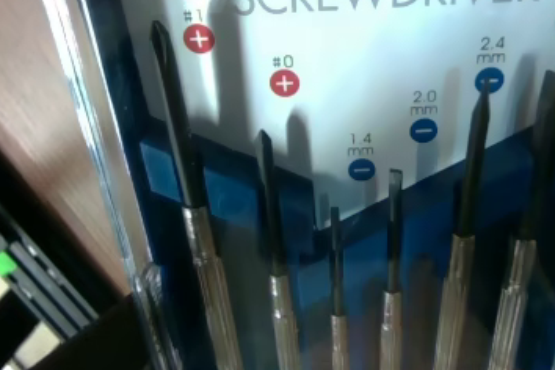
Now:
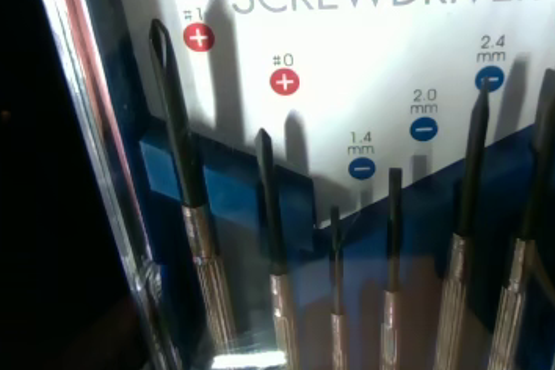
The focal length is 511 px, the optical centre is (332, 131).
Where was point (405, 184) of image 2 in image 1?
moved
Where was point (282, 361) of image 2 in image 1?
moved
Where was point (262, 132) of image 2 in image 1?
moved
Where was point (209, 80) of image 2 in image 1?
moved
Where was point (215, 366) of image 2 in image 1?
moved
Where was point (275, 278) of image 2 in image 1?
moved
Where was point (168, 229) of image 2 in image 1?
on the gripper
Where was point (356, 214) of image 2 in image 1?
moved
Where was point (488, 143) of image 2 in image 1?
moved
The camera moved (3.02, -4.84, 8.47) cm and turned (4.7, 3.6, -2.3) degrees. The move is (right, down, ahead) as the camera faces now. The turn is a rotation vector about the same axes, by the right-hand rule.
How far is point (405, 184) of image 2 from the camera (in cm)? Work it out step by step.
In image 1: it moved, so can't triangulate
Depth by eye: about 6.8 cm
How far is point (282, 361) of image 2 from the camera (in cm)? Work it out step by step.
In image 1: it moved, so can't triangulate
Depth by eye: about 8.1 cm
